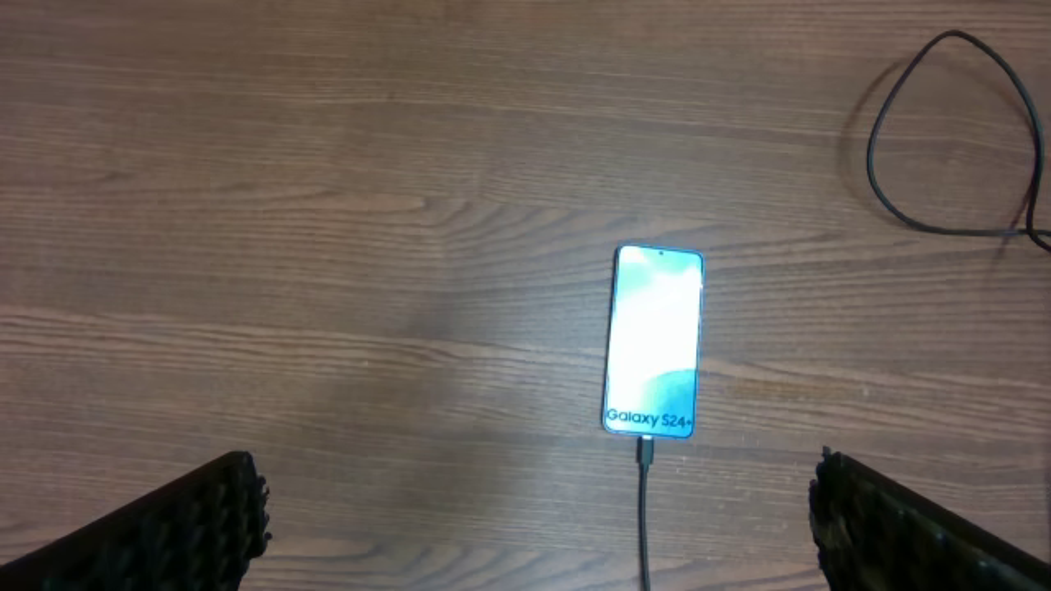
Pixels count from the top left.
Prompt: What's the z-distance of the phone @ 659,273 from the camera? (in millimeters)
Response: ~454 mm

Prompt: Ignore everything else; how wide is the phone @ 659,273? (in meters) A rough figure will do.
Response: ~0.07 m

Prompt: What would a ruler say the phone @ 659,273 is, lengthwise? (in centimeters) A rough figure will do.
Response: ~16 cm

